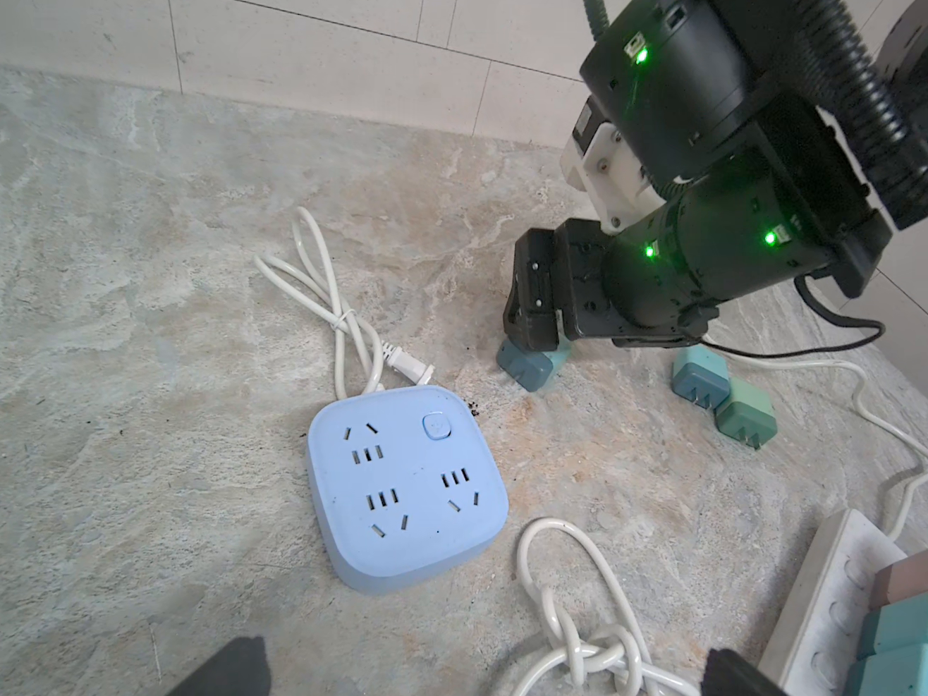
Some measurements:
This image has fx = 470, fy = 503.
Query: If the frame stays fixed, which way must the picture move to put the blue cube socket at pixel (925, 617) in the centre, left or right?
Result: left
Query: Sweeping left in the camera image, does the gripper travel away from or toward the blue cube socket?
Result: away from
Query: Sweeping right in the camera image, does the gripper travel toward or away from the white power strip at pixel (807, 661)?
Result: toward
